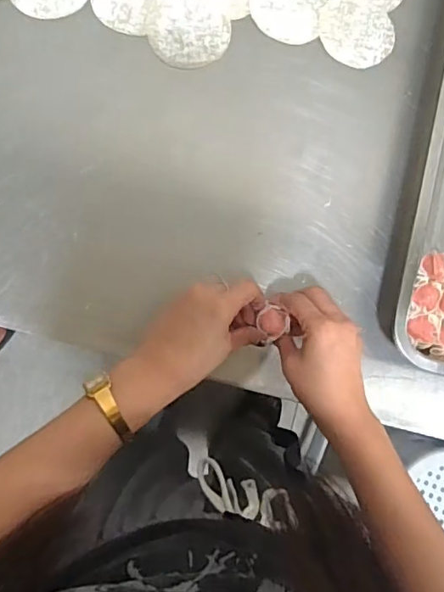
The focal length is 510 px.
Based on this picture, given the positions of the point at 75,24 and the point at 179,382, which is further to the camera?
the point at 75,24

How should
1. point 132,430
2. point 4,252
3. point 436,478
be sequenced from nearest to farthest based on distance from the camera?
point 132,430 < point 4,252 < point 436,478

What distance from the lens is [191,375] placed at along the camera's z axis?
411 millimetres

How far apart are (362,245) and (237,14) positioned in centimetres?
26.9

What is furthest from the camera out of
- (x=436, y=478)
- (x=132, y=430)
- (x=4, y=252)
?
(x=436, y=478)

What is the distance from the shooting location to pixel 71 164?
1.592 feet

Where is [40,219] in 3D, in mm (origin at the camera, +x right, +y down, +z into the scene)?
(-171, -73, 483)

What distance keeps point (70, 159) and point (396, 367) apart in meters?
0.38

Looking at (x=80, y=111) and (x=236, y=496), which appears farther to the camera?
(x=80, y=111)

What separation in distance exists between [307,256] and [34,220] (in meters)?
0.27

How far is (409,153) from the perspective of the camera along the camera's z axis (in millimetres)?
513

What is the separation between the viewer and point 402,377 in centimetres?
51.0

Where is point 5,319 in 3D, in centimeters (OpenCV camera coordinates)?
(-19.6, 2.0, 47.3)

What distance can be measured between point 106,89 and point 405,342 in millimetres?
369

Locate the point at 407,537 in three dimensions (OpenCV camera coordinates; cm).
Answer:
(12.7, 16.3, 36.0)

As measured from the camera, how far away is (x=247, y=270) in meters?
0.50

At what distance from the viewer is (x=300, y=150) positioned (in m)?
0.50

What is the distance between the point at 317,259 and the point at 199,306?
0.16m

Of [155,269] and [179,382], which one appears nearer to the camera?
[179,382]

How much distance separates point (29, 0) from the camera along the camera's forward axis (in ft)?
1.58

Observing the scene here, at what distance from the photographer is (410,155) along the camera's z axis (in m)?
0.51

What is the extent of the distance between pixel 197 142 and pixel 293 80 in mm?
121

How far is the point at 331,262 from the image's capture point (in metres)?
0.51
